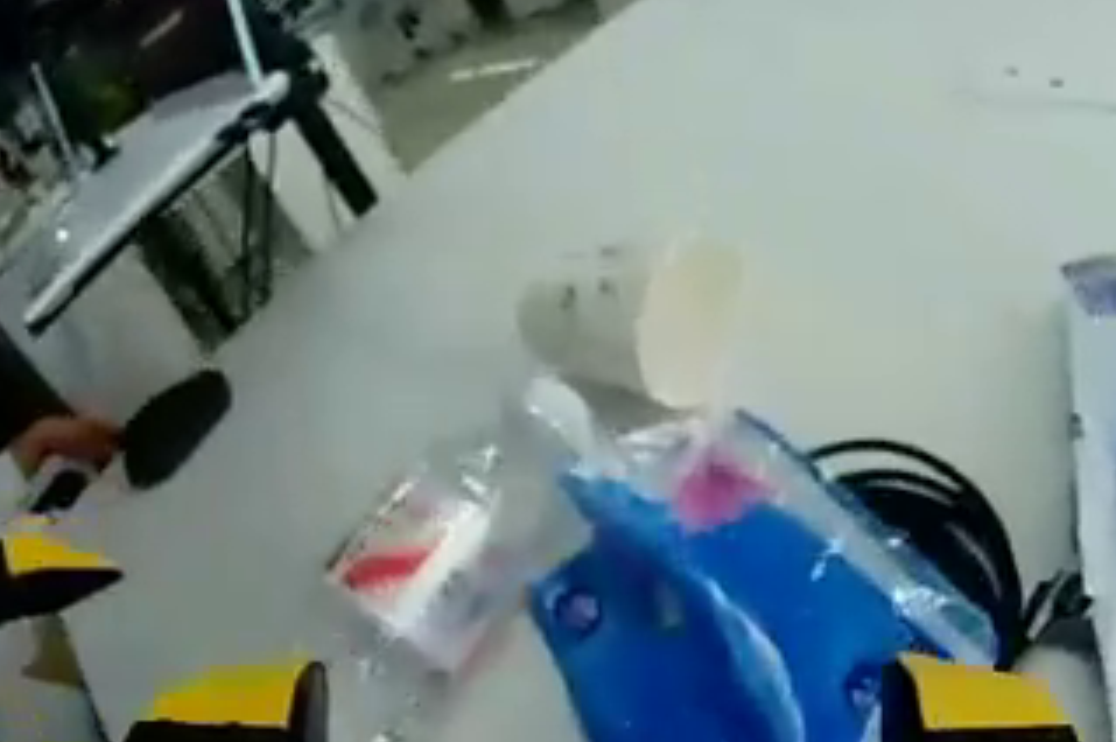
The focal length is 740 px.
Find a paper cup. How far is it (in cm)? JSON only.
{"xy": [634, 320], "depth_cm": 26.8}
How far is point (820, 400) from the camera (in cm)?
28.3
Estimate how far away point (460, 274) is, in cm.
47.2
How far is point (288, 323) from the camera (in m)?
0.52
